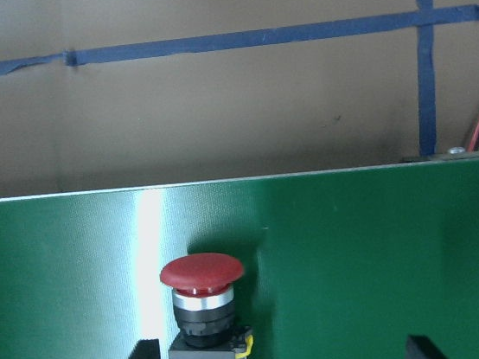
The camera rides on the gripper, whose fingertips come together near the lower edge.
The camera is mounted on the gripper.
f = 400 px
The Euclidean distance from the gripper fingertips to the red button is 4.6 cm.
